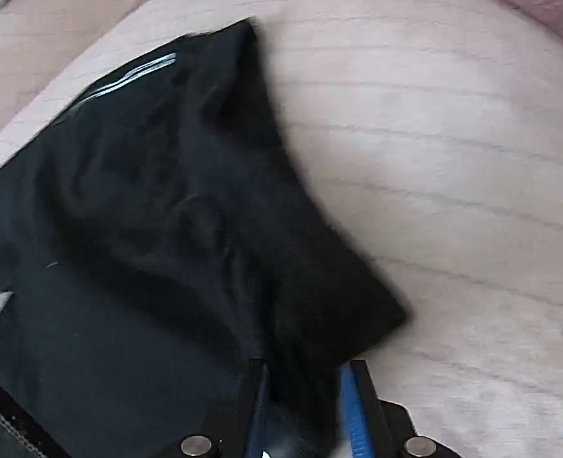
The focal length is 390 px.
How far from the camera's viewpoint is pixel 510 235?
127 millimetres

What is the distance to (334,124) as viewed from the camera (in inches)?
7.11

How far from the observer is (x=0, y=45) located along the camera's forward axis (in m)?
0.439

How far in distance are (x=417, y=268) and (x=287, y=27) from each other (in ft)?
0.630

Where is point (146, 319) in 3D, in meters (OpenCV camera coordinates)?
(-0.067, 0.043, 0.181)

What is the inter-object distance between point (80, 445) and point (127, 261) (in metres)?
0.106

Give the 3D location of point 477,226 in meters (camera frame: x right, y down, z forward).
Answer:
(0.073, -0.002, 0.134)

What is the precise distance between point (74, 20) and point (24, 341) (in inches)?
18.43

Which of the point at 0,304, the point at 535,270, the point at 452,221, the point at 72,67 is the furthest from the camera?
the point at 72,67

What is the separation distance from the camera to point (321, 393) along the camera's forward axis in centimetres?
12.4

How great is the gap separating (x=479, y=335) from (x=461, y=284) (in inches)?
0.76

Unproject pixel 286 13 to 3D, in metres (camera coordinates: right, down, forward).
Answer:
(0.001, -0.156, 0.253)

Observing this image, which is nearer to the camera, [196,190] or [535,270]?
[535,270]

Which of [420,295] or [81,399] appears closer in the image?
[420,295]

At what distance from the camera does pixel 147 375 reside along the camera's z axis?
0.169 metres

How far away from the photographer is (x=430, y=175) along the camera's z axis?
150mm

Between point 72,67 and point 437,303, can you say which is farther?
point 72,67

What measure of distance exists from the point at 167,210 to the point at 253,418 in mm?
145

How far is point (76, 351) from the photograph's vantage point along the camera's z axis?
197 millimetres

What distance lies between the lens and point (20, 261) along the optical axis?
0.248m

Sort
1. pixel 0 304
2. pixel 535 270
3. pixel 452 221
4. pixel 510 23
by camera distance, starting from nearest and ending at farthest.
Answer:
pixel 535 270, pixel 452 221, pixel 510 23, pixel 0 304

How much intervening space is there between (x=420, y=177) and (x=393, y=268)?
0.041 meters

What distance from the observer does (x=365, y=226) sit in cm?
15.0
